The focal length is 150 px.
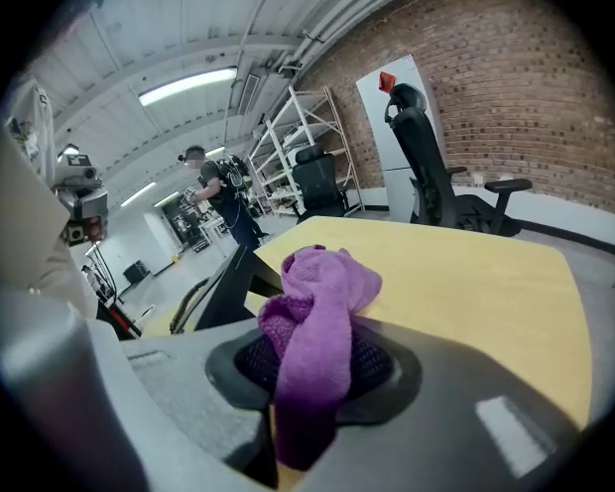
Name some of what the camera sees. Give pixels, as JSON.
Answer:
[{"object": "purple cloth", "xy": [315, 309]}]

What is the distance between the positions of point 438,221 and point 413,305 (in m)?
0.73

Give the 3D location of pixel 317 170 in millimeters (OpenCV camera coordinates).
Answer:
(110, -836, 1531)

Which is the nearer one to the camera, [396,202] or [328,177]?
[396,202]

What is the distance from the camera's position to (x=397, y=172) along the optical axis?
1058mm

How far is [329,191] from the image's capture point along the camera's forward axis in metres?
1.60

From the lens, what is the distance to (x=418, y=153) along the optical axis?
0.53 metres

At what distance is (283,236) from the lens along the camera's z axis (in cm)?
43.6

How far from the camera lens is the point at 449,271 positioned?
0.14 meters

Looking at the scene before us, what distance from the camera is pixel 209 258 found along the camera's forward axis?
3.29 meters

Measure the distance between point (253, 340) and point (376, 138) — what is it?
147.5 centimetres

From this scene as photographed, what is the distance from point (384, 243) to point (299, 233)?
23.5 cm

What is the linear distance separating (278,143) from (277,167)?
6.386 ft

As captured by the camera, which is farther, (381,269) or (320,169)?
(320,169)

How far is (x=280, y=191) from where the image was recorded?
12.087ft

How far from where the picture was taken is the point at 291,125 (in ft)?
7.64

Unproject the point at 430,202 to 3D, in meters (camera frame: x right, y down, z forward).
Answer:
(0.602, -0.211, 0.590)

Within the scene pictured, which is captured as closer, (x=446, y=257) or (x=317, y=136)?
(x=446, y=257)
